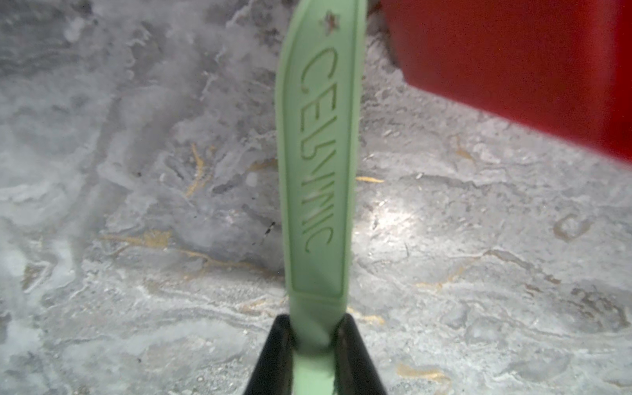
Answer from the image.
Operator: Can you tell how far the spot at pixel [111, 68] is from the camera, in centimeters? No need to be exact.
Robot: I'd say 8 centimeters.
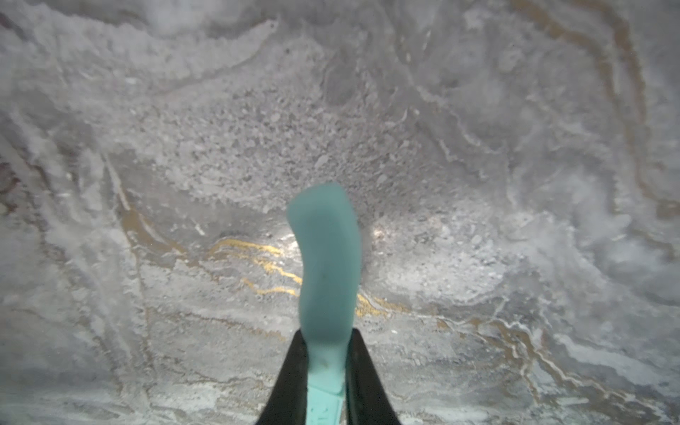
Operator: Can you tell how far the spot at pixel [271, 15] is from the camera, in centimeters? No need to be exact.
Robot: I'd say 7 centimeters.
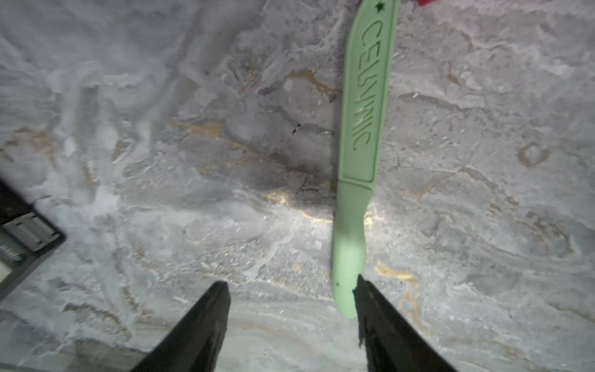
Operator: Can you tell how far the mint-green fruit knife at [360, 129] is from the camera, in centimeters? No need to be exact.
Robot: I'd say 10 centimeters.
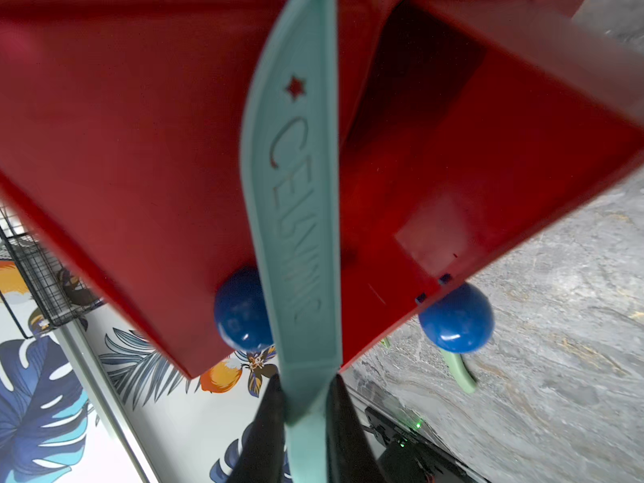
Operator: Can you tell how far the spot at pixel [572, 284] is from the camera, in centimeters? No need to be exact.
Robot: I'd say 19 centimeters.
